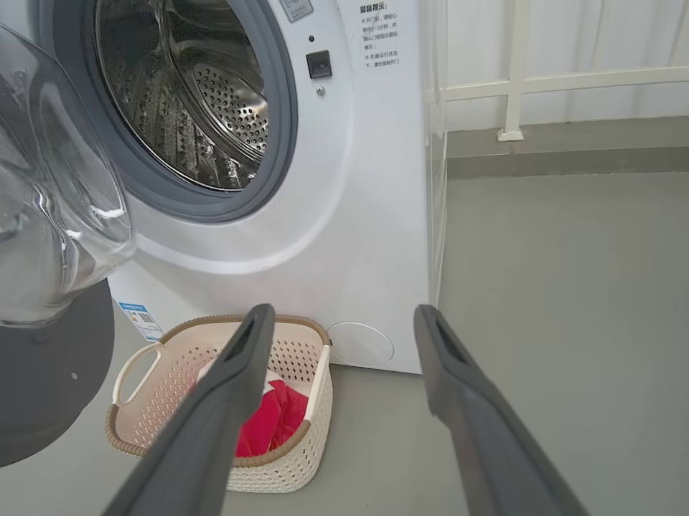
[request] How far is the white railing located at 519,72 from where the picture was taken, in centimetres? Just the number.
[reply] 112.4
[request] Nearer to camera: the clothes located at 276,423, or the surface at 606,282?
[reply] clothes located at 276,423
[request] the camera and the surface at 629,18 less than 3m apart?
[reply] Yes.
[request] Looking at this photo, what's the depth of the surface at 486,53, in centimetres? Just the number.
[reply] 120.6
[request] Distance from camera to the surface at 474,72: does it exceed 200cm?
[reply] No.
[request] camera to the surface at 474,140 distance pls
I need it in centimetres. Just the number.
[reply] 128.1
